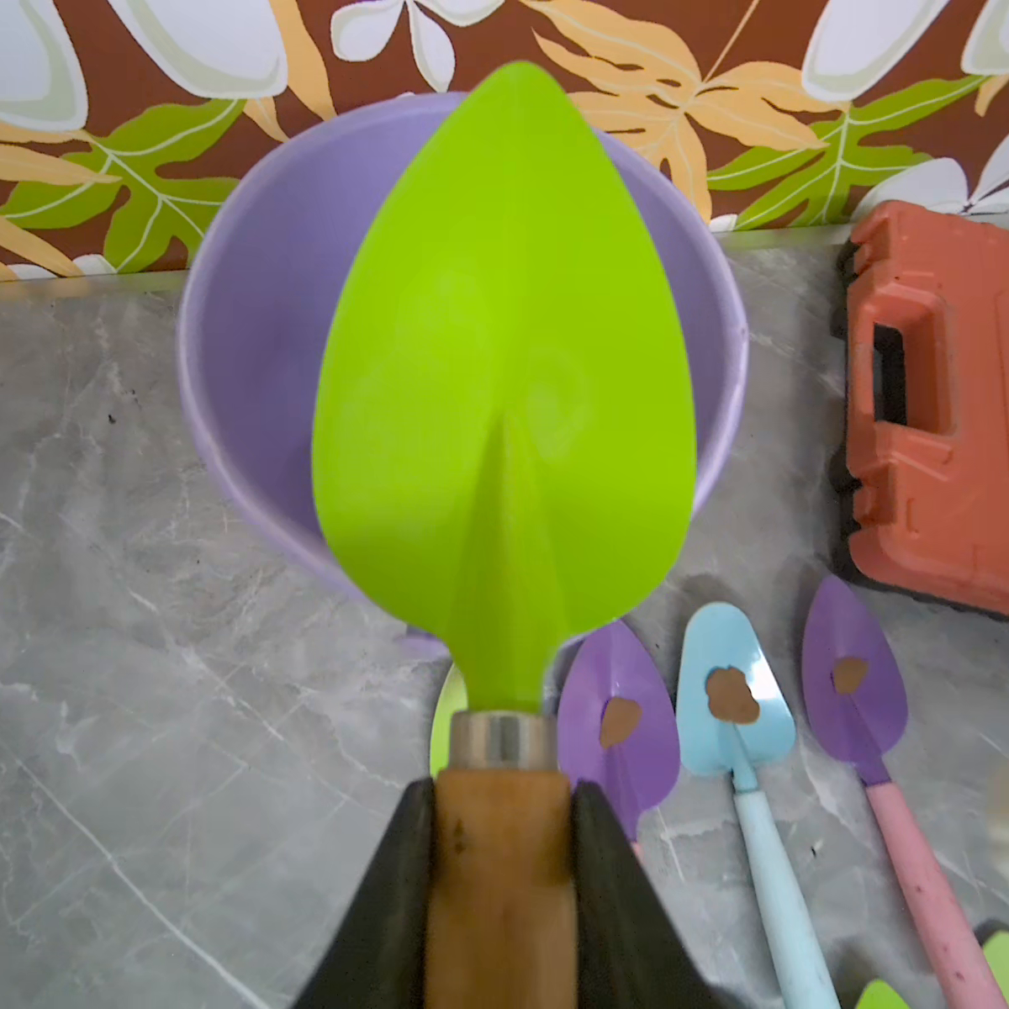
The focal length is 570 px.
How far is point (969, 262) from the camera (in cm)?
39.5
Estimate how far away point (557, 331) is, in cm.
10.1
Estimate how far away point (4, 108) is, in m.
0.321
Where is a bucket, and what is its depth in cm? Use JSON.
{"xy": [281, 243], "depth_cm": 22.7}
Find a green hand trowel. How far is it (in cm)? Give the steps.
Location: (505, 397)
Opposite edges: (326, 540), (685, 531)
Apparent size = sqrt((685 - 326)**2 + (540 - 531)**2) = 359 px
True size ~ 6.4 cm
Distance = focal length * true size / apparent size = 570 * 6.4 / 359 = 10.2 cm
